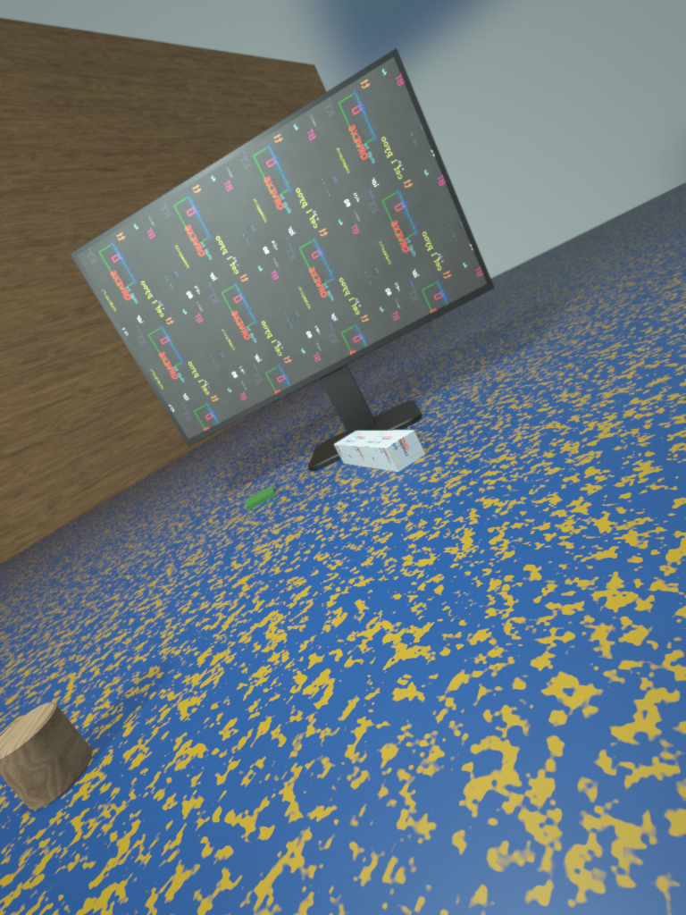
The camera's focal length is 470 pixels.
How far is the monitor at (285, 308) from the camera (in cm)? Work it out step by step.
Physical size ≈ 61.7 cm
Endpoints: (154, 389), (459, 202)
Size in the image = √((459 − 154)² + (389 − 202)²) = 358 px
Distance = focal length × physical size ÷ size in the image = 470 × 61.7 ÷ 358 = 81.0 cm
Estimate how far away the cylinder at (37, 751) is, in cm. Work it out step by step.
Physical size ≈ 5.9 cm
Endpoints: (15, 723), (67, 788)
Size in the image = √((67 − 15)² + (788 − 723)²) = 83 px
Distance = focal length × physical size ÷ size in the image = 470 × 5.9 ÷ 83 = 33.4 cm
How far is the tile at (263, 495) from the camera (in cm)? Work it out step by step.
Physical size ≈ 5.4 cm
Endpoints: (246, 505), (274, 490)
Size in the image = √((274 − 246)² + (505 − 490)²) = 32 px
Distance = focal length × physical size ÷ size in the image = 470 × 5.4 ÷ 32 = 79.3 cm
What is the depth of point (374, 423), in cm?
88.0
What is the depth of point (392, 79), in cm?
72.3
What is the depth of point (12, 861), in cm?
28.4
